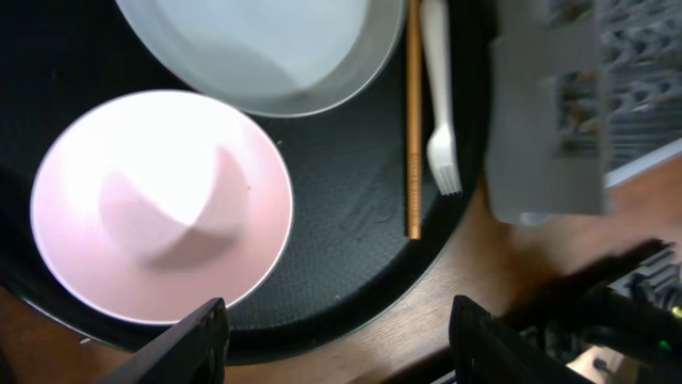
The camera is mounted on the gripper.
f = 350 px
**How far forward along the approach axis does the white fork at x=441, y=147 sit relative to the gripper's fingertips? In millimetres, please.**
Roughly 212 mm.

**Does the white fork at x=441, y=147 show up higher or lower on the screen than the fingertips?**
The white fork at x=441, y=147 is higher in the image.

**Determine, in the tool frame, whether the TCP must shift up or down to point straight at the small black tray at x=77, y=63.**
In the end effector's frame, the vertical direction toward the small black tray at x=77, y=63 is up.

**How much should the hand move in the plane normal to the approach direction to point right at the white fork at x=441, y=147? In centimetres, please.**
In the gripper frame, pointing the fingers straight at the white fork at x=441, y=147 calls for a shift of 8.6 cm to the right and 2.3 cm down.

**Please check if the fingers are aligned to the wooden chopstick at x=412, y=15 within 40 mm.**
No

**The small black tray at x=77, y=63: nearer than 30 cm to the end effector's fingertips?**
Yes

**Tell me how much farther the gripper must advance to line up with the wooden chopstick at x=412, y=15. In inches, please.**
About 9.2 in along the axis.

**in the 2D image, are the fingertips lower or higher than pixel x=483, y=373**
The fingertips are higher in the 2D image.

